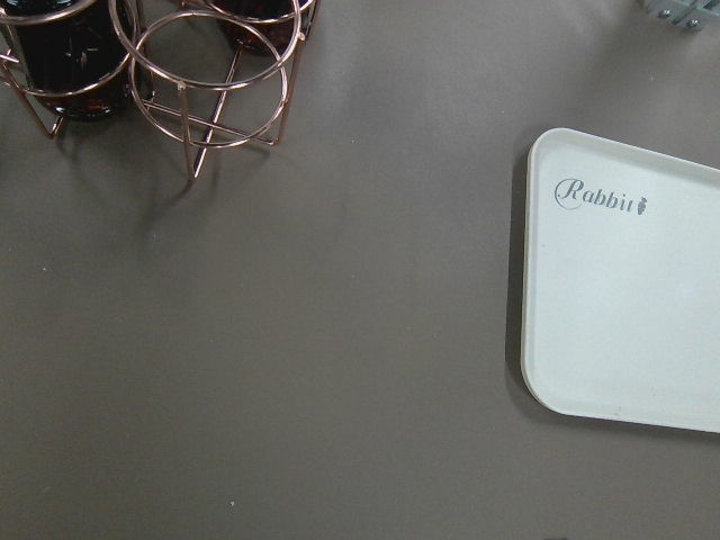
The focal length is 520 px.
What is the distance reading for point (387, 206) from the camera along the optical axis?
1.230 feet

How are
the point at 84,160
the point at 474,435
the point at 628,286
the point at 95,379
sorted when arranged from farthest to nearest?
the point at 628,286
the point at 474,435
the point at 84,160
the point at 95,379

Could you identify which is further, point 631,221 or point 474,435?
point 631,221

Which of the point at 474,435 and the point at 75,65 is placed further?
the point at 474,435

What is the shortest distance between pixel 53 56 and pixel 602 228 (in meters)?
0.389

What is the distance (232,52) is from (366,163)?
122 mm

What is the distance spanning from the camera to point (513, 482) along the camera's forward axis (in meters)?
0.355

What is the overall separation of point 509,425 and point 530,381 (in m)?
0.034

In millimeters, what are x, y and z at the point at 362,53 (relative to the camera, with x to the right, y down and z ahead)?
(2, -167, 397)

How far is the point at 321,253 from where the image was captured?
35.5cm

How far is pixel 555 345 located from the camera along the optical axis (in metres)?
0.384

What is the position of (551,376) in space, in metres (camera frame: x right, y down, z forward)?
(0.138, 0.075, 0.378)

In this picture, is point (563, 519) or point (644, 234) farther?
point (644, 234)

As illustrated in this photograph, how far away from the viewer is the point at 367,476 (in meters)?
0.330

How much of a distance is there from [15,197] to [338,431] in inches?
9.55

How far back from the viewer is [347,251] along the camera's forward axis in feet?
1.180

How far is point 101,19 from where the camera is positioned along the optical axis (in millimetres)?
258

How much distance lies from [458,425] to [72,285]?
0.259m

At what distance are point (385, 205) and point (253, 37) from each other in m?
0.144

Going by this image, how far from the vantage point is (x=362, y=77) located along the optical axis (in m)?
0.393

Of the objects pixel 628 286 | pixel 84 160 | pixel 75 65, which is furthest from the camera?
pixel 628 286

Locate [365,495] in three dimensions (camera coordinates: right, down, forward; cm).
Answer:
(0.3, 13.9, 32.8)

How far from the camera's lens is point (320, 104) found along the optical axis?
0.379 meters
